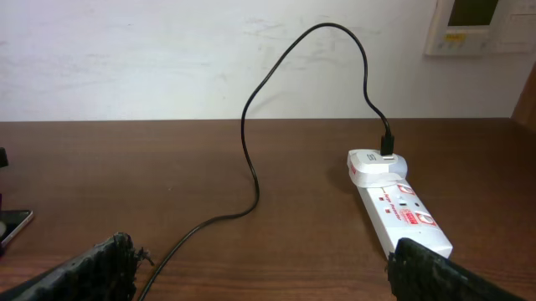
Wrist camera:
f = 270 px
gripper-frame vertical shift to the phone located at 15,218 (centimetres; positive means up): -15.2
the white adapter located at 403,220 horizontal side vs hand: right
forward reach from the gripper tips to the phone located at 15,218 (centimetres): 20.2
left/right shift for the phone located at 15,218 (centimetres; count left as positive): +32.0
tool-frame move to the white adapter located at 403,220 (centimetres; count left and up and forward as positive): [-15.3, -12.6, +17.1]
